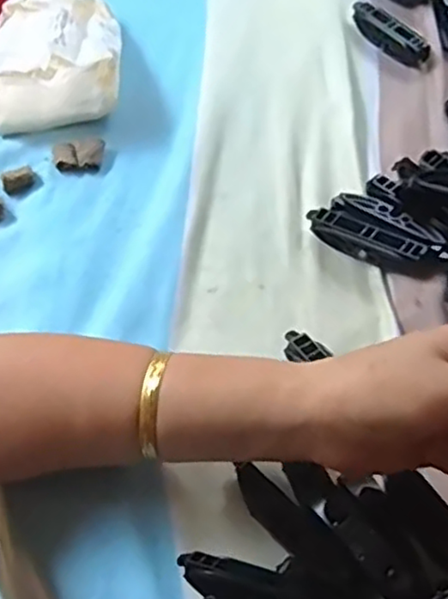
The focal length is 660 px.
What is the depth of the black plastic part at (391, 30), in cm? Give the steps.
Endpoints: (352, 5), (429, 59)
Real size ≈ 7.4 cm
Size in the image = √((429 − 352)² + (59 − 5)²) = 94 px
Depth = focal length × real size ÷ size in the image = 660 × 7.4 ÷ 94 = 52.0 cm
